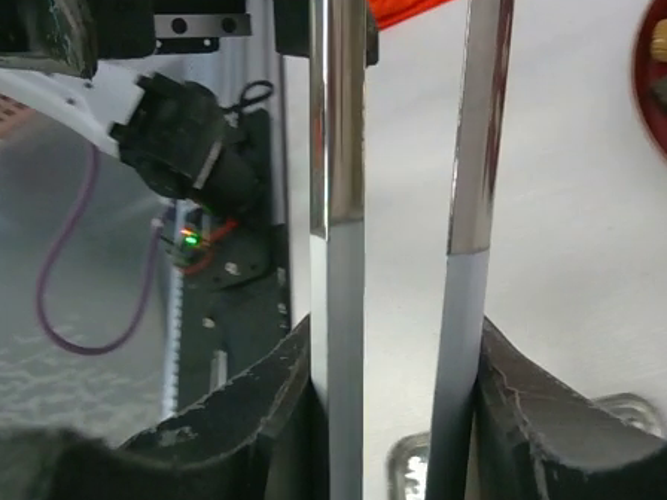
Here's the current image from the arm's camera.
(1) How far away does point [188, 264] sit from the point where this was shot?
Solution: 636 millimetres.
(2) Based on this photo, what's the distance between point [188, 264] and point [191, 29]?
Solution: 397 millimetres.
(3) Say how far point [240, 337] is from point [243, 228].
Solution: 106 millimetres.
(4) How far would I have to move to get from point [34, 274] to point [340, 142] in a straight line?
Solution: 763 millimetres.
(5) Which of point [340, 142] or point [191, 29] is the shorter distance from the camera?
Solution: Point [340, 142].
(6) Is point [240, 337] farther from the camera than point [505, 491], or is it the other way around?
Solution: Point [240, 337].
